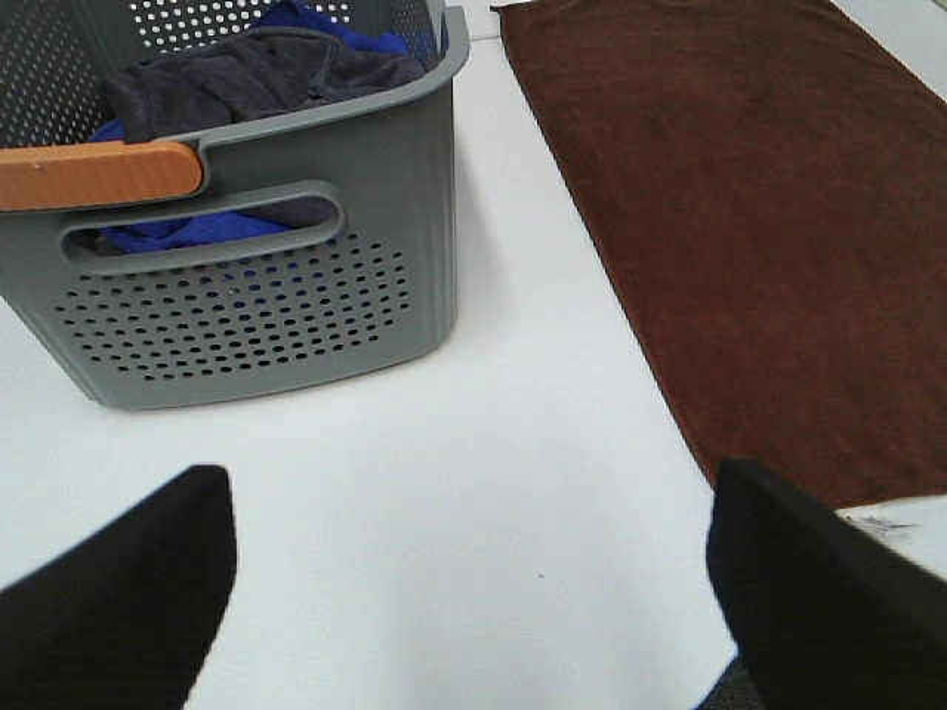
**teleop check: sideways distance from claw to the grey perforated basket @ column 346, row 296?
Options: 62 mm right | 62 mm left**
62 mm left

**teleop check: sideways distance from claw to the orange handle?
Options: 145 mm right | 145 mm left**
145 mm left

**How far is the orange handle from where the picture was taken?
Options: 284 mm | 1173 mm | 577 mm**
284 mm

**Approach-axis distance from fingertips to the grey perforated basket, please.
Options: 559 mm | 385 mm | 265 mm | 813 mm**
265 mm

